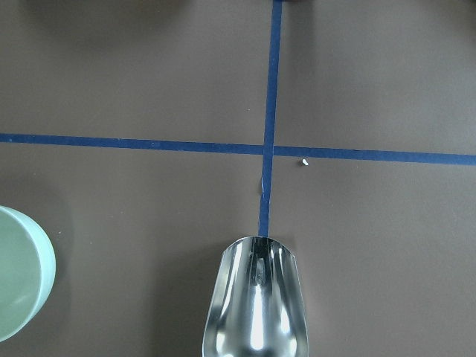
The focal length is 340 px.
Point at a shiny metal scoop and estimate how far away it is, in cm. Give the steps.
Pixel: (268, 330)
Edge pixels: (213, 296), (301, 296)
Apparent span = 301 - 213 = 88 px
Actual span ≈ 8.6 cm
Depth = focal length · actual span / apparent span = 340 · 8.6 / 88 = 33.2 cm
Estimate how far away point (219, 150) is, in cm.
36.2
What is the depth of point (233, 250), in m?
0.343
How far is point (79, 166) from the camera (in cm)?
37.7
